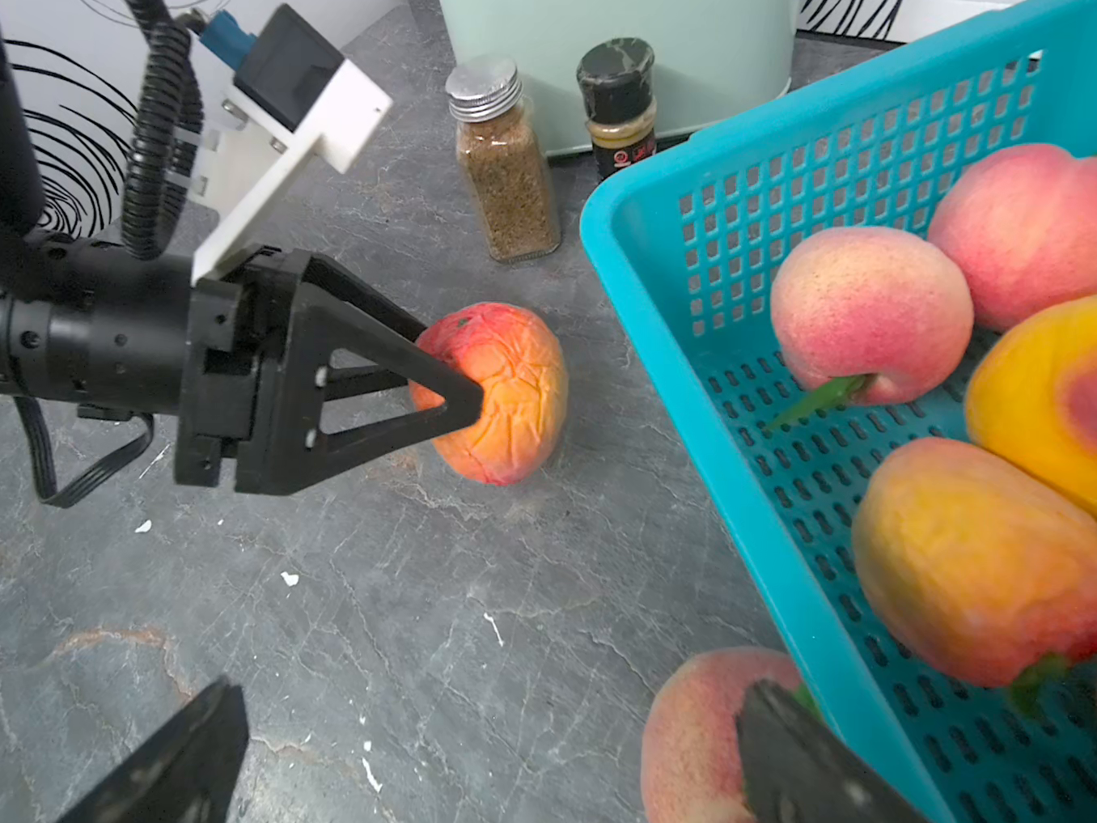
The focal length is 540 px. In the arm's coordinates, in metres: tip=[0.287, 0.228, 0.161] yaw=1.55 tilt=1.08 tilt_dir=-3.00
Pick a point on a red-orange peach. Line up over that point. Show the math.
Red-orange peach: at (694, 784)
Where the gripper would land: (601, 699)
Offset right in the image ≈ 0.031 m
Offset up in the image ≈ -0.021 m
Image right, in the arm's axes = (cos(yaw), sin(yaw)) = (cos(1.55), sin(1.55)) = (0.021, 1.000)
Image up, in the arm's axes = (-sin(yaw), cos(yaw)) = (-1.000, 0.021)
Move = offset right · image right + offset up · image up = 0.031 · (0.021, 1.000) + (-0.021) · (-1.000, 0.021) = (0.022, 0.031) m
Goal = tip + move = (0.287, 0.228) + (0.022, 0.031) = (0.309, 0.259) m
Length of the move = √(0.022² + 0.031²) = 0.038 m
Lined up before moving (within 0.02 m)? 0.038 ≥ 0.02, so no
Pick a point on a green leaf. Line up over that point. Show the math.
Green leaf: at (840, 390)
Where the gripper would land: (601, 699)
Offset right in the image ≈ 0.112 m
Offset up in the image ≈ 0.100 m
Image right, in the arm's axes = (cos(yaw), sin(yaw)) = (cos(1.55), sin(1.55)) = (0.021, 1.000)
Image up, in the arm's axes = (-sin(yaw), cos(yaw)) = (-1.000, 0.021)
Move = offset right · image right + offset up · image up = 0.112 · (0.021, 1.000) + 0.100 · (-1.000, 0.021) = (-0.098, 0.114) m
Goal = tip + move = (0.287, 0.228) + (-0.098, 0.114) = (0.189, 0.342) m
Length of the move = √((-0.098)² + 0.114²) = 0.150 m
Lined up before moving (within 0.02 m)? 0.150 ≥ 0.02, so no
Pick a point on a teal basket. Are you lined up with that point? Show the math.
Teal basket: at (1066, 69)
Where the gripper would land: (601, 699)
Offset right in the image ≈ 0.233 m
Offset up in the image ≈ 0.220 m
Image right, in the arm's axes = (cos(yaw), sin(yaw)) = (cos(1.55), sin(1.55)) = (0.021, 1.000)
Image up, in the arm's axes = (-sin(yaw), cos(yaw)) = (-1.000, 0.021)
Move = offset right · image right + offset up · image up = 0.233 · (0.021, 1.000) + 0.220 · (-1.000, 0.021) = (-0.215, 0.238) m
Goal = tip + move = (0.287, 0.228) + (-0.215, 0.238) = (0.072, 0.466) m
Length of the move = √((-0.215)² + 0.238²) = 0.321 m
Lined up (within 0.02 m)? 0.321 ≥ 0.02, so no
